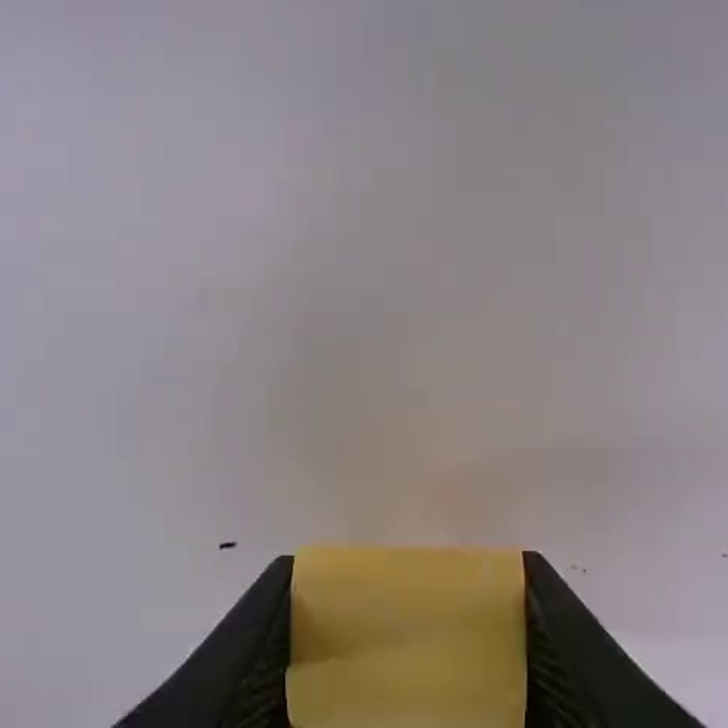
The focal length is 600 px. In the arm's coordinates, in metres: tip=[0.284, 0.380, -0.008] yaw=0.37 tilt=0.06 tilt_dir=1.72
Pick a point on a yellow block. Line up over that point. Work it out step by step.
Yellow block: at (406, 637)
Where the gripper would land: (415, 588)
Offset right in the image ≈ -0.001 m
Offset up in the image ≈ 0.005 m (measured parallel to the ground, though from here the point appears below the landing spot)
Image right, in the arm's axes = (cos(yaw), sin(yaw)) = (cos(0.37), sin(0.37)) = (0.932, 0.362)
Image up, in the arm's axes = (-sin(yaw), cos(yaw)) = (-0.362, 0.932)
Move = offset right × image right + offset up × image up = -0.001 × (0.932, 0.362) + 0.005 × (-0.362, 0.932) = (-0.003, 0.004) m
Goal = tip + move = (0.284, 0.380) + (-0.003, 0.004) = (0.281, 0.384) m
Length of the move = √((-0.003)² + 0.004²) = 0.005 m
Lined up to begin with (within 0.02 m)? 0.005 < 0.02, so yes
